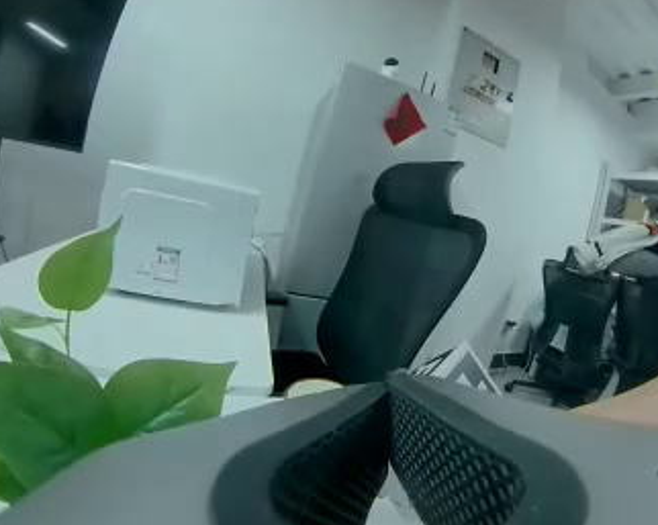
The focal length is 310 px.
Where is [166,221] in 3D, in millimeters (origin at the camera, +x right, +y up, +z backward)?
(-309, 72, -566)

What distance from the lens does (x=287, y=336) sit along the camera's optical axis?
3.674 feet

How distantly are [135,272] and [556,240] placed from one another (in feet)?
8.66

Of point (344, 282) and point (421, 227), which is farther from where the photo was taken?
point (344, 282)

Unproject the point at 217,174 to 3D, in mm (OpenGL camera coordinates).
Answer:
(-542, 410, -1437)

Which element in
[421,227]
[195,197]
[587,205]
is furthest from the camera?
[587,205]

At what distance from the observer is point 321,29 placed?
1349 millimetres

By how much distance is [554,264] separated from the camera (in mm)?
1571

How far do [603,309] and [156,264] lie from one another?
191.1 cm

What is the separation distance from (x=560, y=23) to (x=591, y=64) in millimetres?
752

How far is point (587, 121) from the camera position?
1858 mm

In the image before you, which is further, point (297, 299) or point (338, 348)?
point (297, 299)

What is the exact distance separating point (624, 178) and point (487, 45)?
74.13 inches

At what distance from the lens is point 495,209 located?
5.260ft

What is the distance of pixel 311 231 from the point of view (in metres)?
1.05

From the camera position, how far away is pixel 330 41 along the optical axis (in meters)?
1.38

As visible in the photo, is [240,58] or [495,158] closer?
[240,58]

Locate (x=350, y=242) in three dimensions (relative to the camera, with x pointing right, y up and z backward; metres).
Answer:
(0.075, 0.072, -1.090)

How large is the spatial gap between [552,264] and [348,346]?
149.5cm

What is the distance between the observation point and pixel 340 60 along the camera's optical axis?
1.41 m

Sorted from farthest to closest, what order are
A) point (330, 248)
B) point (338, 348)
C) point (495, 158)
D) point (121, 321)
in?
point (495, 158), point (330, 248), point (338, 348), point (121, 321)

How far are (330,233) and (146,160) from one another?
0.99m

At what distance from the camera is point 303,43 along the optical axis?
1355mm
